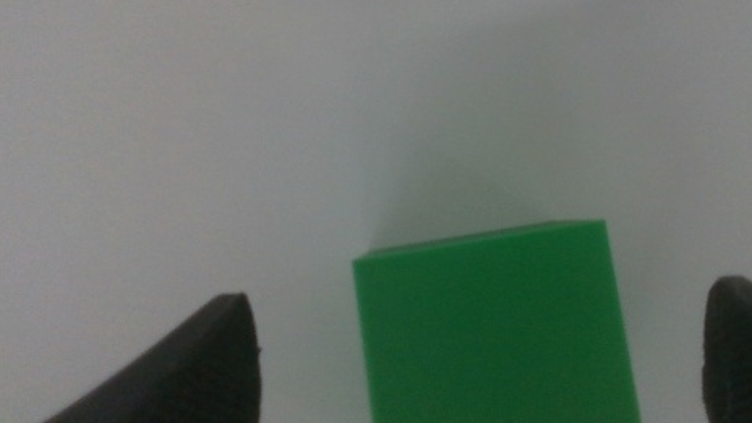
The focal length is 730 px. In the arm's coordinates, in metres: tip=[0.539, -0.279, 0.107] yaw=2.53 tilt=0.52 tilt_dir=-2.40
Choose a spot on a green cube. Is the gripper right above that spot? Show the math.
Green cube: at (501, 336)
Spot straight below the gripper: (474, 336)
Gap right in the image ~ 0.005 m
Gap up in the image ~ 0.000 m
Image right, in the arm's axes = (cos(yaw), sin(yaw)) = (cos(2.53), sin(2.53)) = (-0.819, 0.574)
Image up, in the arm's axes = (-sin(yaw), cos(yaw)) = (-0.574, -0.819)
Move = gap right * image right + gap up * image up = 0.005 * (-0.819, 0.574) + 0.000 * (-0.574, -0.819) = (-0.004, 0.003) m
Target = tip + move = (0.539, -0.279) + (-0.004, 0.003) = (0.535, -0.276) m
Distance to move = sqrt((-0.004)**2 + 0.003**2) = 0.005 m
Lined up (within 0.02 m)? 0.005 < 0.02, so yes
